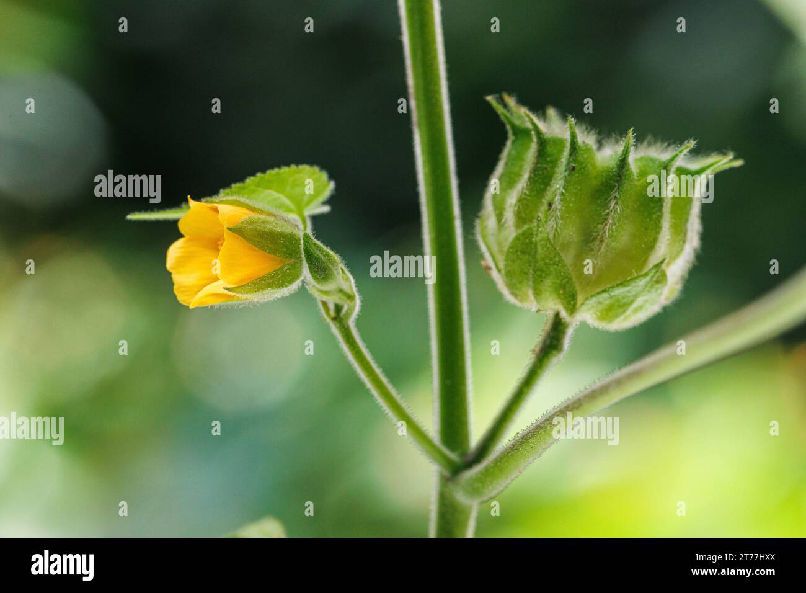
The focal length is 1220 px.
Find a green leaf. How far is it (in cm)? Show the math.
Location: (282, 190)
Edge pixels: (204, 200), (332, 189)
Span in pixels = √((332 − 204)² + (200 − 189)²) = 128 px
Actual span ≈ 1.3 cm
Distance from the camera = focal length × actual span ÷ span in pixels = 1220 × 1.3 ÷ 128 = 12.4 cm
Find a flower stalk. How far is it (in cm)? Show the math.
Location: (385, 391)
Edge pixels: (319, 302), (450, 472)
Span in pixels = √((450 − 319)² + (472 − 302)²) = 215 px
Actual span ≈ 2.0 cm
Distance from the camera = focal length × actual span ÷ span in pixels = 1220 × 2.0 ÷ 215 = 11.3 cm
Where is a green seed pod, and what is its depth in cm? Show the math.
Location: (591, 218)
Edge pixels: (484, 196), (697, 242)
Span in pixels = √((697 − 484)² + (242 − 196)²) = 218 px
Actual span ≈ 2.0 cm
Distance from the camera = focal length × actual span ÷ span in pixels = 1220 × 2.0 ÷ 218 = 11.2 cm
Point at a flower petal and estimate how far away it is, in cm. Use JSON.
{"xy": [191, 266], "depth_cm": 11.8}
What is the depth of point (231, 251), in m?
0.112
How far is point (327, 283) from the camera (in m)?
0.111
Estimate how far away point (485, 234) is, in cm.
11.4
